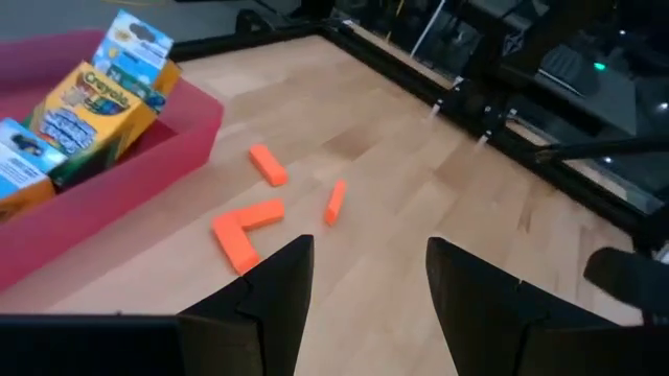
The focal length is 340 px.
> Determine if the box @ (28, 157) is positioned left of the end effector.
yes
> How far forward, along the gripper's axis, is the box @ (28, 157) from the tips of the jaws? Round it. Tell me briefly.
The box @ (28, 157): 7 in.
